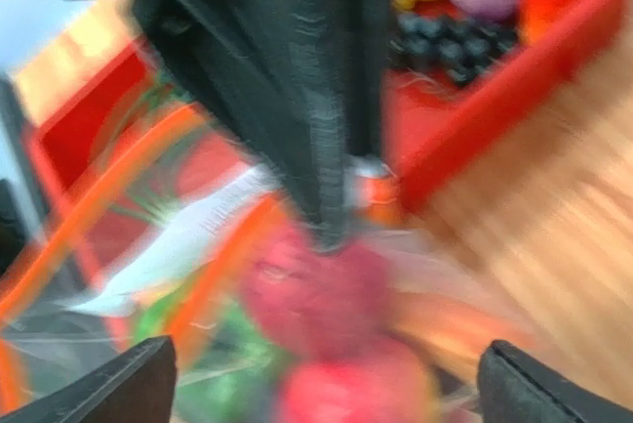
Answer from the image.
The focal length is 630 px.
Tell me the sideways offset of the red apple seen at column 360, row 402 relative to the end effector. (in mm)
It's 14mm to the right.
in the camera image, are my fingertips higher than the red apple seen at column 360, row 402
Yes.
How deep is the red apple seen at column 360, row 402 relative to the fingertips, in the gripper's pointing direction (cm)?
3.0cm along the approach axis.
